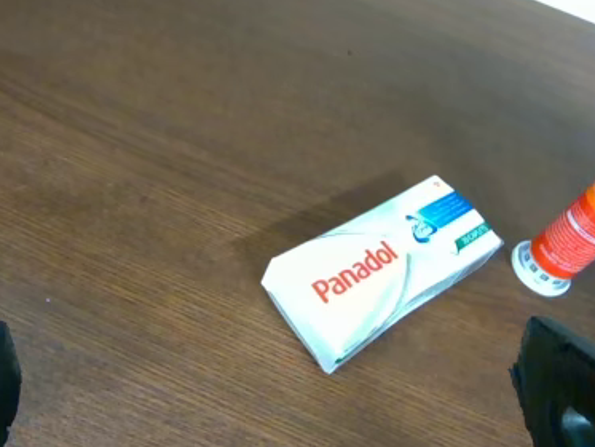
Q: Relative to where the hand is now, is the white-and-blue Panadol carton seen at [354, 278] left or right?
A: Pretty sure it's right.
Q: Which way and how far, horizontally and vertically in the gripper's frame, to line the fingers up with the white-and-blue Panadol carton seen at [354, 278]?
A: The gripper should go 0.038 m to the right and 0.075 m down.
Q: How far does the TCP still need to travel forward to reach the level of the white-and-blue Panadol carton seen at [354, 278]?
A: Close to 0.115 m.
